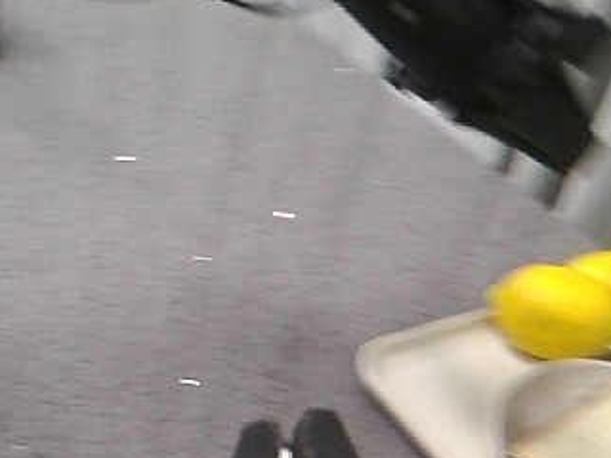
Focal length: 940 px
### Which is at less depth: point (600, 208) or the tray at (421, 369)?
The tray at (421, 369).

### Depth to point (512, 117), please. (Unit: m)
~0.447 m.

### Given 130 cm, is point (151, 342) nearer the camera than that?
Yes.

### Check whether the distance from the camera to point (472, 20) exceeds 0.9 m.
No.

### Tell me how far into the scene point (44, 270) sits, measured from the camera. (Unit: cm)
~63.9 cm.

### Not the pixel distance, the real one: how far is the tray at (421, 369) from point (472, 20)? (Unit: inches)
~10.8 in.

